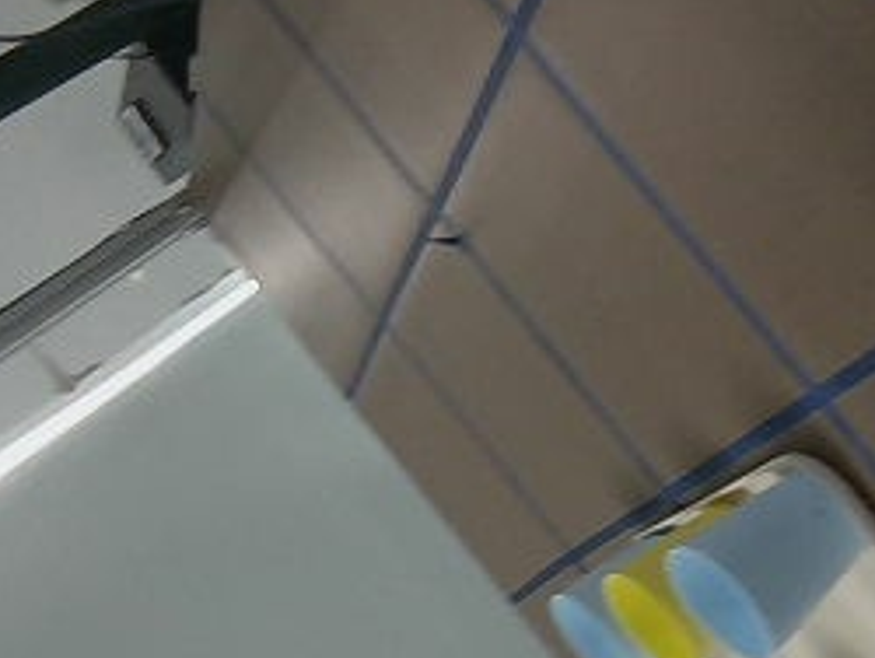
Planning a pinch grasp on the cup at (764, 565): how wide is it?
=> 6.4 centimetres.
The cup at (764, 565), length end to end?
=> 9.9 centimetres.
please estimate depth for the cup at (764, 565)
=> 81.9 centimetres.
